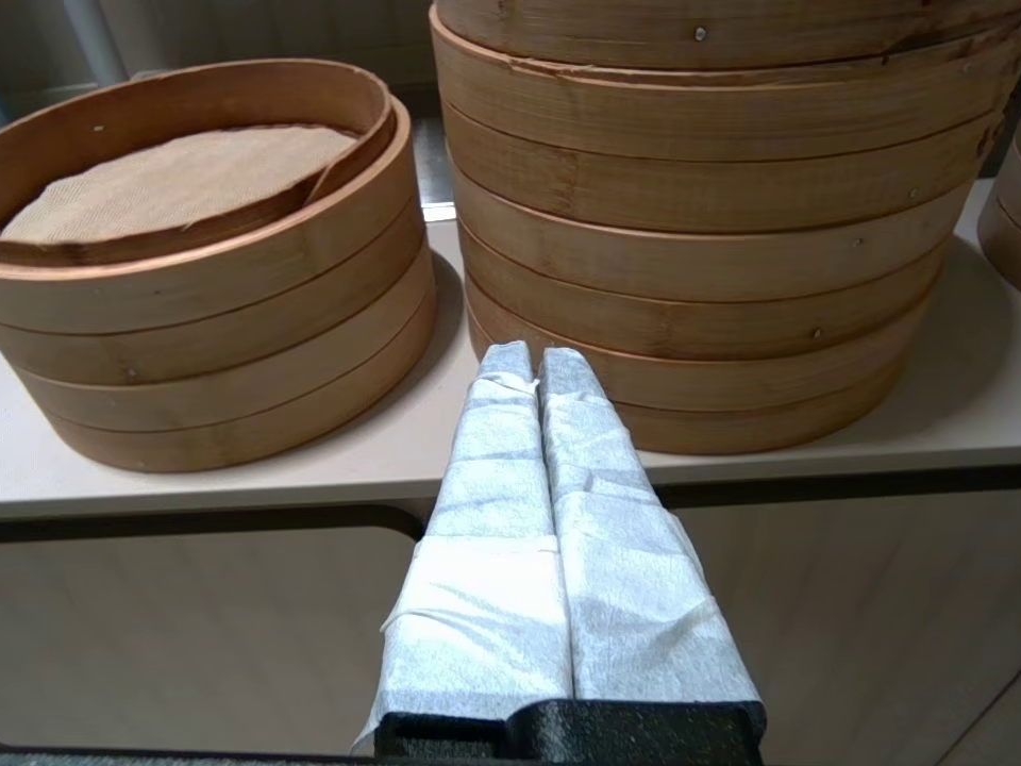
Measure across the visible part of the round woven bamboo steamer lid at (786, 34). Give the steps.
Real size ≈ 18.7 cm
Edge pixels: (458, 34), (966, 34)
Size in pixels = 966 - 458 = 508 px
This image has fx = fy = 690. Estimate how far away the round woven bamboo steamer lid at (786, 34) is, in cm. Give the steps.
Distance = focal length × real size / size in pixels = 690 × 18.7 / 508 = 25.4 cm
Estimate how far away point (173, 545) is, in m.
0.429
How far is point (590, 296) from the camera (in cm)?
32.7
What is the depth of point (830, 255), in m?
0.289
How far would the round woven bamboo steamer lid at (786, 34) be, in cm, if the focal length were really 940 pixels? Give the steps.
Distance = focal length × real size / size in pixels = 940 × 18.7 / 508 = 34.6 cm
